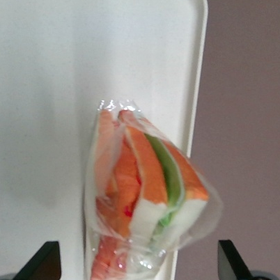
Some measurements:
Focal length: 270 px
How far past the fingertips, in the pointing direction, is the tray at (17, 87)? roughly 0.055 metres
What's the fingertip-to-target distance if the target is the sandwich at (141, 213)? roughly 0.039 metres
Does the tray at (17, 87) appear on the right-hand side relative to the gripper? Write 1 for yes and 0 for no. 0
